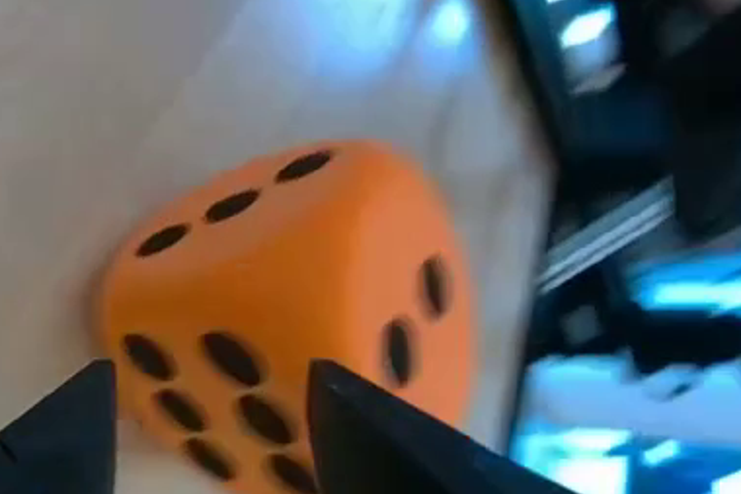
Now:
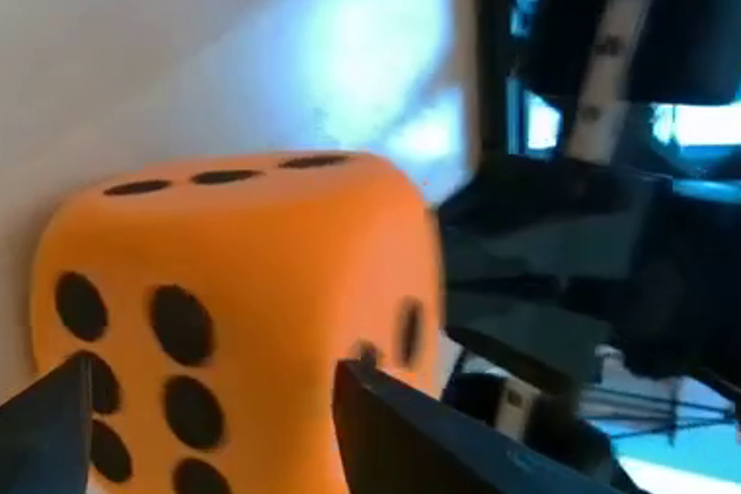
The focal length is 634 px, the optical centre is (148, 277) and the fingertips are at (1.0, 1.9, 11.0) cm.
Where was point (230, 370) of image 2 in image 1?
[278, 376]
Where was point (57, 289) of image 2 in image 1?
[126, 348]
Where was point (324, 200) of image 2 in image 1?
[318, 209]
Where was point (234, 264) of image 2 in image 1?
[256, 290]
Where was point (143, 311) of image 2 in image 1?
[198, 348]
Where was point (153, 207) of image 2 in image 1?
[178, 257]
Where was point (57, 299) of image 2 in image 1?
[130, 355]
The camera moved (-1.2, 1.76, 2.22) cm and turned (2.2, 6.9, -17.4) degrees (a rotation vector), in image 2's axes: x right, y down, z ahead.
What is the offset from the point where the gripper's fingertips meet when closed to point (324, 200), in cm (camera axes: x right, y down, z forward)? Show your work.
Same point in image 1: (318, 209)
Lens distortion: small
With the camera's turn undone = (318, 209) rotated by (-2.2, -6.9, 17.4) degrees = (248, 276)
Shift in x = 248 − 324 = -76 px
Pixels from centre = 248 − 148 = 100 px
Depth = (focal length × move right − pixels from centre × move ahead) / shift = (634 × (-1.2) − 100 × 2.22) / (-76) = (-760.8 − 222) / (-76) = -982.8 / (-76) = 12.9 cm
Right of the camera = (x − centre x) × depth / focal length = (324 − 148) × 12.9 / 634 = 3.6 cm
Down from the camera = (y − centre y) × depth / focal length = (200 − 277) × 12.9 / 634 = -1.6 cm
Offset = (right, down, depth) − fingertips = (3.6, -1.6, 12.9) − (1.0, 1.9, 11.0) = (2.6, -3.5, 1.9) cm
Between the fingers? no
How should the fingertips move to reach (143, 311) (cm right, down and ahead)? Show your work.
Same point in image 1: (198, 348)
Lens distortion: small
With the camera's turn undone = (198, 348) rotated by (-2.2, -6.9, 17.4) degrees = (95, 373)
Shift in y = 373 − 311 = 62 px
Pixels from centre = 373 − 277 = 96 px
Depth = (focal length × move down − pixels from centre × move ahead) / shift = (634 × 1.76 − 96 × 2.22) / 62 = (1115.84 − 213.12) / 62 = 902.72 / 62 = 14.6 cm
Right of the camera = (x − centre x) × depth / focal length = (143 − 148) × 14.6 / 634 = -0.1 cm
Down from the camera = (y − centre y) × depth / focal length = (311 − 277) × 14.6 / 634 = 0.8 cm
Offset = (right, down, depth) − fingertips = (-0.1, 0.8, 14.6) − (1.0, 1.9, 11.0) = (-1.1, -1.1, 3.6) cm
Between the fingers? no
